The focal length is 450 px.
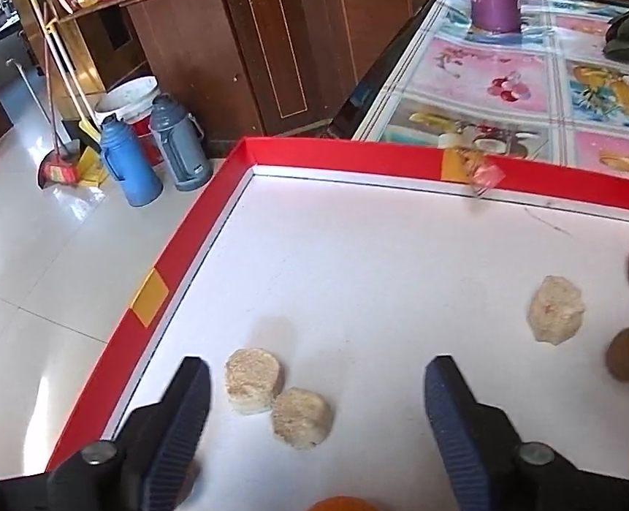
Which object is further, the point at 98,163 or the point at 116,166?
the point at 98,163

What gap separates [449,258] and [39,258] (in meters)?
1.791

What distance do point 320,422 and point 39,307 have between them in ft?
5.130

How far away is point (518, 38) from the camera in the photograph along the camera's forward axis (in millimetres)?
434

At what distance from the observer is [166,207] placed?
1.619 metres

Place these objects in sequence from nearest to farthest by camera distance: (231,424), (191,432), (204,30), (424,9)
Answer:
(191,432) → (231,424) → (424,9) → (204,30)

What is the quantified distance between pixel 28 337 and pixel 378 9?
157.2 cm

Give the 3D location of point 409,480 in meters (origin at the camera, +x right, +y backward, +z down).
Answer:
(0.036, -0.153, 0.086)

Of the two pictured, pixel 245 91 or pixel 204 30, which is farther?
pixel 245 91

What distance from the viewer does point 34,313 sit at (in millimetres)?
1361

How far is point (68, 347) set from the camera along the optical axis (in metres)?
1.232

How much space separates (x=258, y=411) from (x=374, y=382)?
50 mm

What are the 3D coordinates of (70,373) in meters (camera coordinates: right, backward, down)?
(-0.724, -1.162, 0.352)

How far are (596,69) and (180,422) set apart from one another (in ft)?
1.563

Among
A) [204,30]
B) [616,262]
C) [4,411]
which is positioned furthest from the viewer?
[204,30]

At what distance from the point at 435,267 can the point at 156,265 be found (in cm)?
14.0

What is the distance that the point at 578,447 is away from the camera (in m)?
0.148

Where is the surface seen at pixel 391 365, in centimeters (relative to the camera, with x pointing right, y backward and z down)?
(3.3, -18.9, 4.8)

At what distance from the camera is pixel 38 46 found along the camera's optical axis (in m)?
1.624

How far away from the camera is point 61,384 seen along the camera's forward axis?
1138 mm

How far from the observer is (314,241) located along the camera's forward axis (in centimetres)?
24.6

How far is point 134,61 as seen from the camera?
1860 mm

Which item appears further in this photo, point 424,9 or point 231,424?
point 424,9
